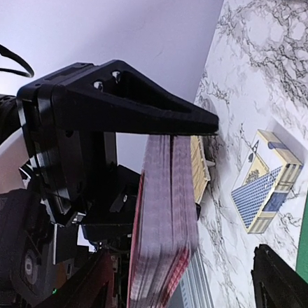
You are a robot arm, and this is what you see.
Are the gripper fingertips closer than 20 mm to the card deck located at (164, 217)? No.
